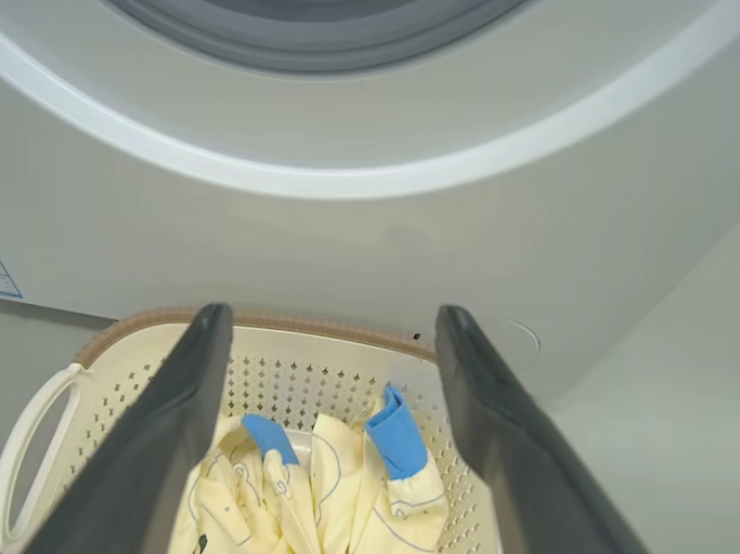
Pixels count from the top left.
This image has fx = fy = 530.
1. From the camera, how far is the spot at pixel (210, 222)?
about 36 centimetres
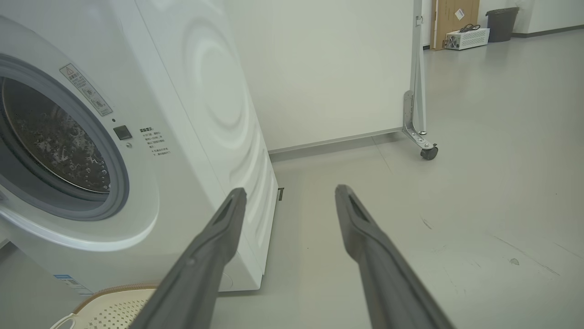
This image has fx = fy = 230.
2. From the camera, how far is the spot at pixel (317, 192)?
about 88 centimetres
